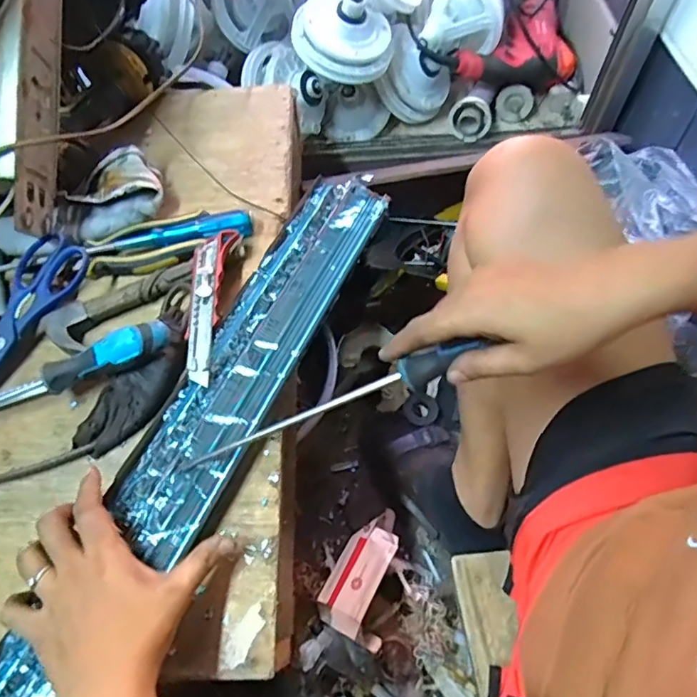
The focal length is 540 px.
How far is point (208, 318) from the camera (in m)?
0.49
